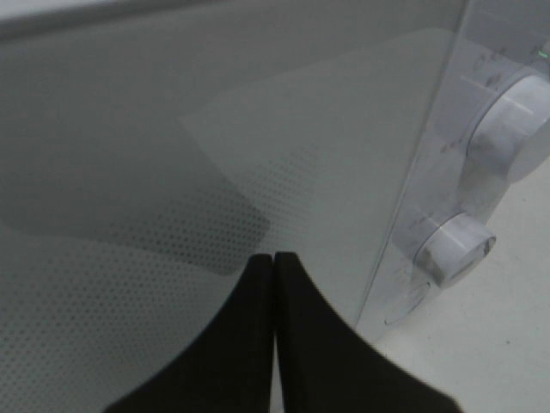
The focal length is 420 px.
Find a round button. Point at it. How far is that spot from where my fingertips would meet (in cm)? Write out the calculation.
Where the fingertips would meet: pixel (273, 299), depth ≈ 12.1 cm
Round button: pixel (455, 249), depth ≈ 16.8 cm
Forward = object depth - fingertip depth = 16.8 - 12.1 = 4.7 cm
Right of the fingertips ≈ 7.2 cm
Down from the fingertips ≈ -0.8 cm
Total distance = √(forward² + right² + down²) = √(4.7² + 7.2² + (-0.8)²) = 8.6 cm
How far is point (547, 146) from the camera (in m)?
0.131
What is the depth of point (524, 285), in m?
0.294
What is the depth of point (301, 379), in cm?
6.4
